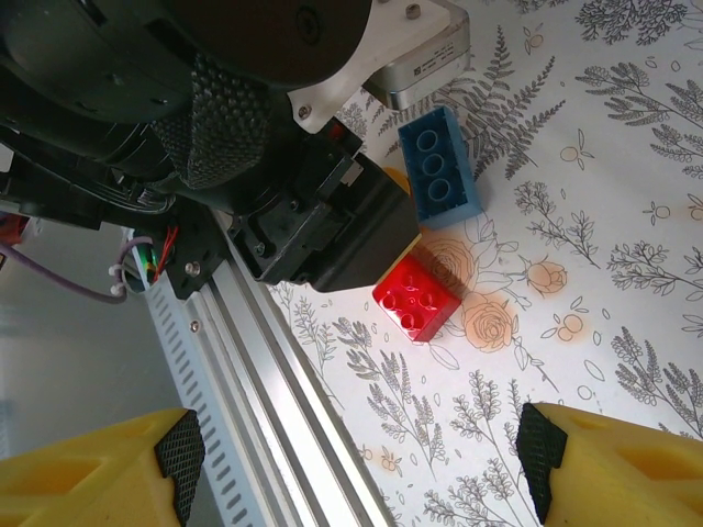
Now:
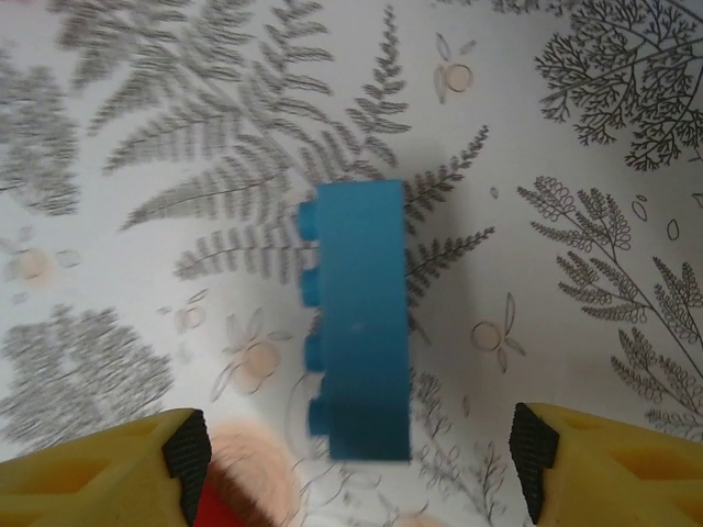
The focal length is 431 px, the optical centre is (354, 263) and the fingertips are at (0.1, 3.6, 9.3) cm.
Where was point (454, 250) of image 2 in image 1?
[544, 117]
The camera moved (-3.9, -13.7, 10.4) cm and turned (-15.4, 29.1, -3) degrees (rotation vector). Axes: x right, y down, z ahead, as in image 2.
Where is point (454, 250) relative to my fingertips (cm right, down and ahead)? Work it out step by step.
Match in image 1: (544, 117)
Lens distortion: small
With the camera's turn undone = (544, 117) rotated by (15.4, -29.1, 3) degrees = (332, -3)
Parallax in y = -3 - 250 = -253 px
Pixels from centre = -3 - 263 = -266 px
Depth = (focal length · move down - pixels from centre · move ahead) / parallax = (431 · (-13.7) - (-266) · 10.4) / (-253) = (-5904.7 - (-2766.4)) / (-253) = -3138.3 / (-253) = 12.4 cm
Right of the camera = (x - centre x) · depth / focal length = (454 - 354) · 12.4 / 431 = 2.9 cm
Down from the camera = (y - centre y) · depth / focal length = (250 - 263) · 12.4 / 431 = -0.4 cm
From the fingertips = (right, down, depth) - fingertips = (2.9, -0.4, 12.4) - (0.1, 3.6, 9.3) = (2.8, -4.0, 3.1) cm
Between the fingers? no
